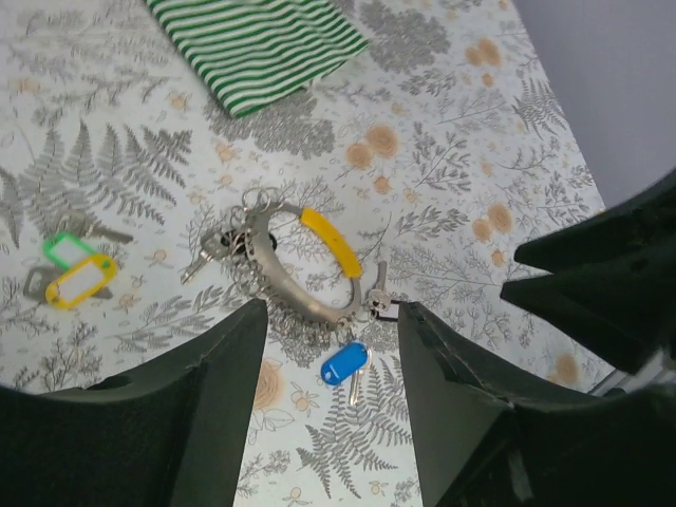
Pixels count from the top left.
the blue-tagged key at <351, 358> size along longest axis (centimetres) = 4.8
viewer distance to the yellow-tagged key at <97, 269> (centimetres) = 29.3
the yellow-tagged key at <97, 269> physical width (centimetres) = 2.2
